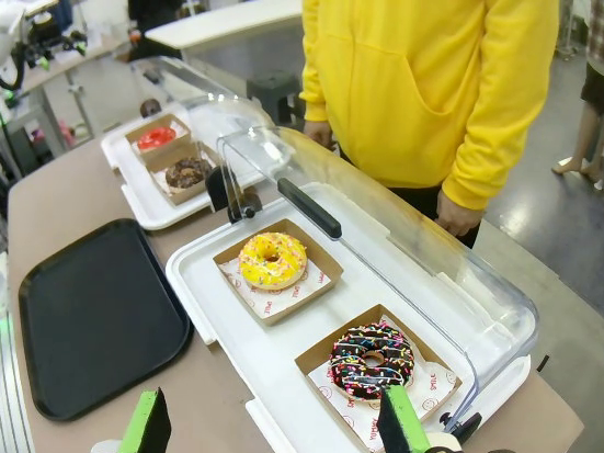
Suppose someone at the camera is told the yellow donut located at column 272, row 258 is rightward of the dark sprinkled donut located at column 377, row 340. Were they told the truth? no
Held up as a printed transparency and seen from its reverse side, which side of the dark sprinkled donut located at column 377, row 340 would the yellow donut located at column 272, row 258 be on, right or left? right
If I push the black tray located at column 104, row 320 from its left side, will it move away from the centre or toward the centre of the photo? toward the centre
